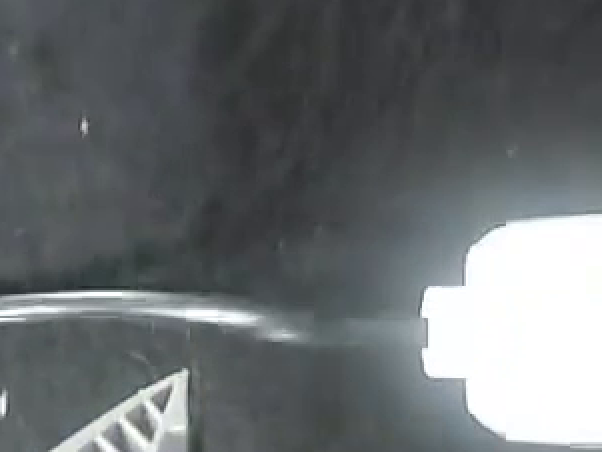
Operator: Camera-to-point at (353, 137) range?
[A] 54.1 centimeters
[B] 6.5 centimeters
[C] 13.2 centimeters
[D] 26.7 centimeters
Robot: C
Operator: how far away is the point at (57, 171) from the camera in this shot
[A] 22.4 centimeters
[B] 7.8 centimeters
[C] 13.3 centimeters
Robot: C
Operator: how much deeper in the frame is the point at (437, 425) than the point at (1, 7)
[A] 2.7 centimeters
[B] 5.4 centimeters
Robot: A
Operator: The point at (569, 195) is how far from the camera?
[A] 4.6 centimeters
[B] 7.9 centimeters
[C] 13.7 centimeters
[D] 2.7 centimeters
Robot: C
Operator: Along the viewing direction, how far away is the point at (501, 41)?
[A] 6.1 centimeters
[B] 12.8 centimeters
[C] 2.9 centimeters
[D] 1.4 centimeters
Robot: B
